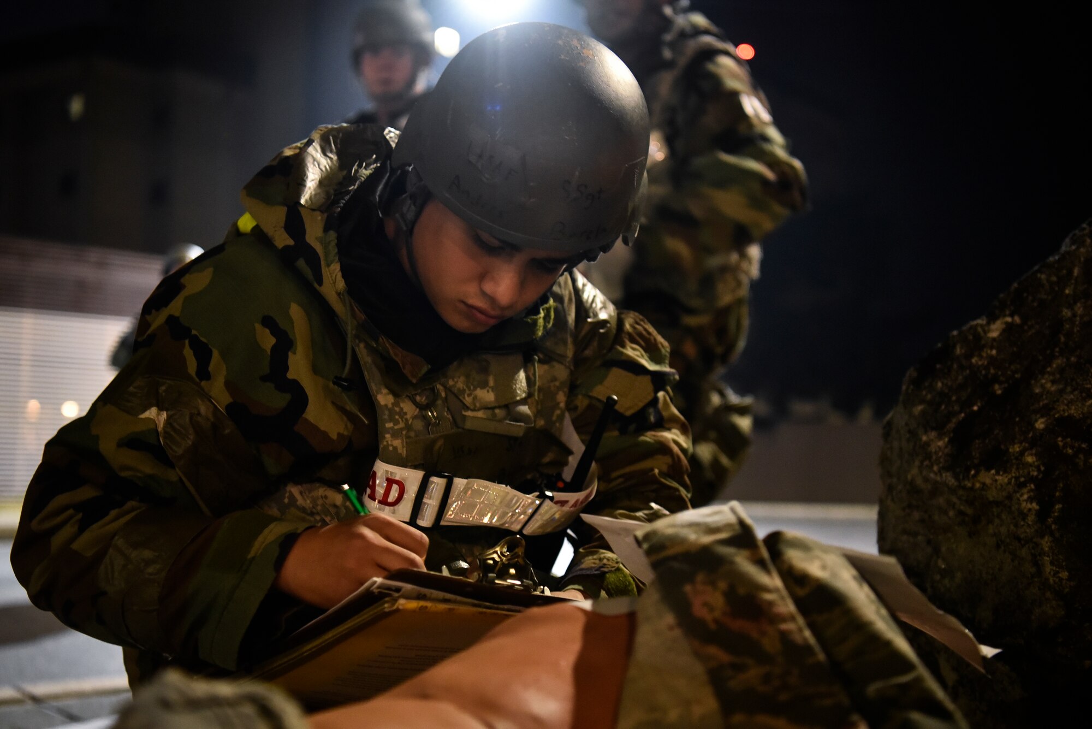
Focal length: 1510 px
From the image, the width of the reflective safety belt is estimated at 0.05 meters.
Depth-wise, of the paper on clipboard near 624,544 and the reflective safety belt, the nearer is the paper on clipboard.
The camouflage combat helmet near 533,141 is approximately 0.24 meters in width.
